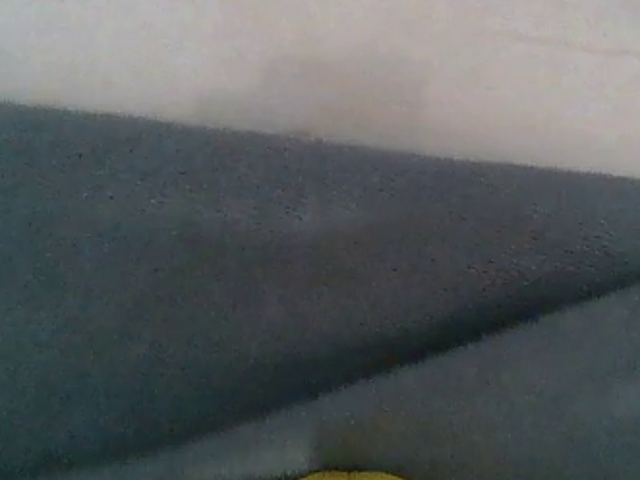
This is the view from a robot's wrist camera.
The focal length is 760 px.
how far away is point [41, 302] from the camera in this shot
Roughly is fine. ~9 cm.
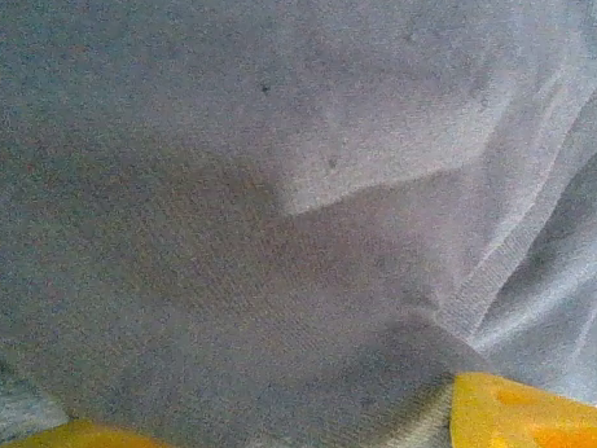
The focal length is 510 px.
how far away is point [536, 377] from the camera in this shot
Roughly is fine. ~17 cm.
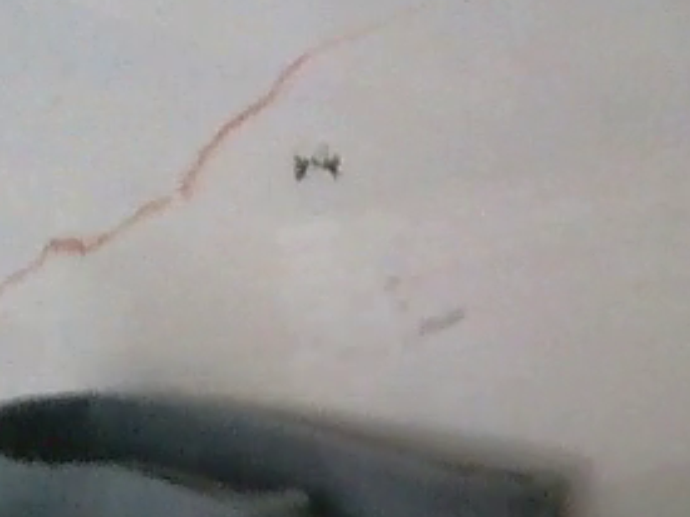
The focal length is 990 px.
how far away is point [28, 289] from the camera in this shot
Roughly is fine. ~14 cm.
